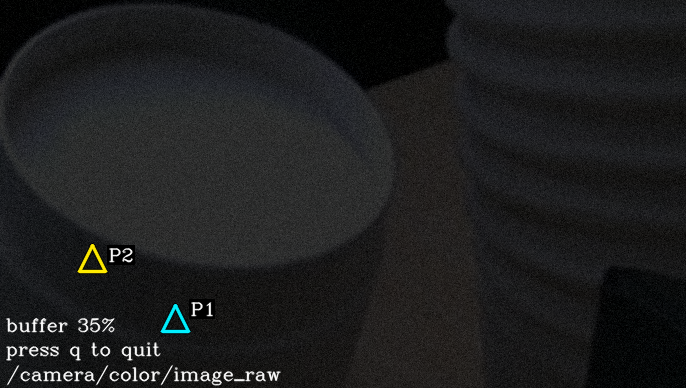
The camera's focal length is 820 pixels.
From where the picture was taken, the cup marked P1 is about 11.1 cm away.
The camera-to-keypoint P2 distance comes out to 10.7 cm.
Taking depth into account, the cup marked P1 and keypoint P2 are 1.4 cm apart.
